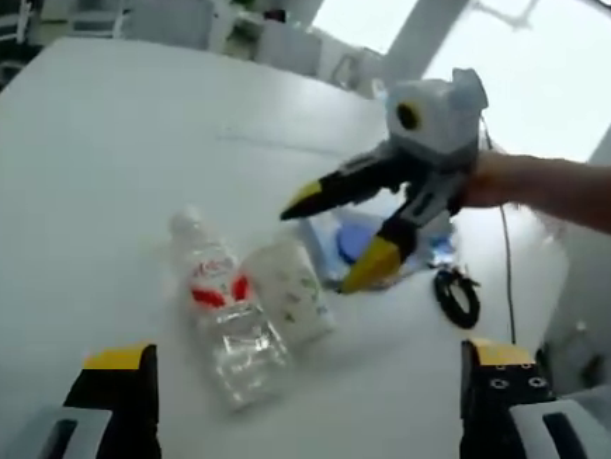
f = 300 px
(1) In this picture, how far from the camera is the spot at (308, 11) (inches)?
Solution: 143.5
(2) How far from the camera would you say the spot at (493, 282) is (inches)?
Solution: 21.2
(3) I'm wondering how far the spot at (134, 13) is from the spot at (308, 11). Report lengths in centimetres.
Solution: 361.8
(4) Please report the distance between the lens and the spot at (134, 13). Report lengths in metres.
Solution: 0.964
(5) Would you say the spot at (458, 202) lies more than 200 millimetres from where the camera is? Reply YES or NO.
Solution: YES
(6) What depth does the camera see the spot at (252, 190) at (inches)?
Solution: 15.9
